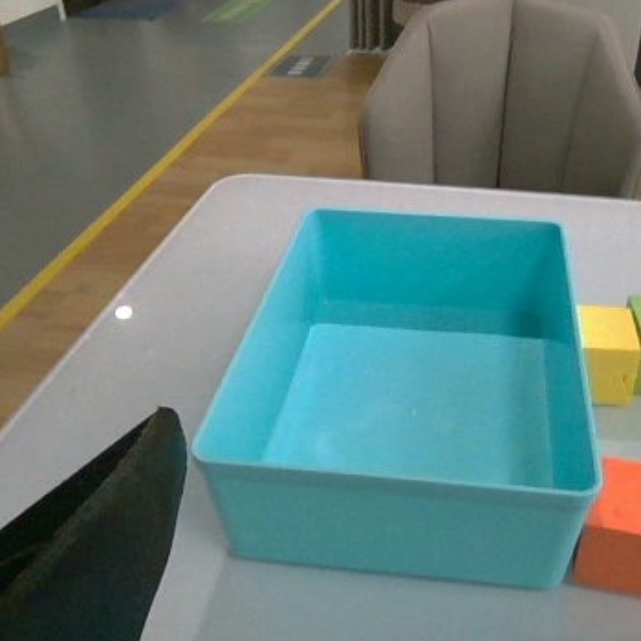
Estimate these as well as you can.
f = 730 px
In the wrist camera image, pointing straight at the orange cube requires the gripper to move down.
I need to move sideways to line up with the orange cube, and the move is 5 inches right.
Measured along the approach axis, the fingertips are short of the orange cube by 9 inches.
